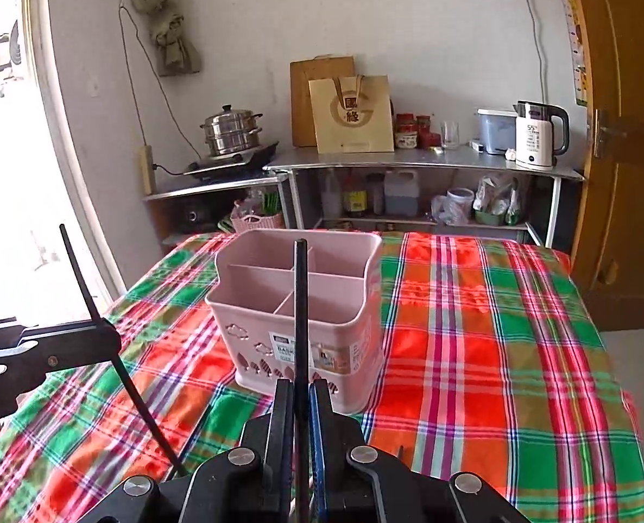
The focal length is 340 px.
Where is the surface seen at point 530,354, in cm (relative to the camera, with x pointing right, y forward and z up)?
(24.0, 31.6, -9.6)

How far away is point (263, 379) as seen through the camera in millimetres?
319

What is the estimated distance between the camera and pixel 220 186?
4.213 feet

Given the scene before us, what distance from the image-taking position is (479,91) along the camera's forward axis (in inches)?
49.78

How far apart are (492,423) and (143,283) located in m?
0.592

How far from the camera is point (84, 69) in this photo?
0.978 m

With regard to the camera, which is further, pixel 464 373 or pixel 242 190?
pixel 242 190

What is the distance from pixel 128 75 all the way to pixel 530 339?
5.700 feet

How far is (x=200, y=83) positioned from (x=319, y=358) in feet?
5.883

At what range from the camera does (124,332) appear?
0.438 m

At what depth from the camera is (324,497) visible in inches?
2.49

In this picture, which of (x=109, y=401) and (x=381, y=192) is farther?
(x=381, y=192)

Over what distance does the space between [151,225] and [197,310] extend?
1225 millimetres

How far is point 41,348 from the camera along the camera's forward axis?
10.1cm

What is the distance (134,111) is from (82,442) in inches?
59.13

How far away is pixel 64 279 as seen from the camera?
2.395m

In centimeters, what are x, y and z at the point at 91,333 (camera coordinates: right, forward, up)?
(-10.8, 12.7, -3.1)

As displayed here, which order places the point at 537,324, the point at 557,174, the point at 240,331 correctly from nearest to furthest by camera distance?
the point at 240,331, the point at 537,324, the point at 557,174

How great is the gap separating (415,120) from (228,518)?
1.572 m

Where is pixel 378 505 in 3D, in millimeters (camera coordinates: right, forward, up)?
(14, 58, -52)

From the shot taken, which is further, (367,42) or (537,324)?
(367,42)

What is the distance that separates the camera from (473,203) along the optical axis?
140.1 cm

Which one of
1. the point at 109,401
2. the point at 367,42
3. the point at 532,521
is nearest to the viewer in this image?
the point at 532,521
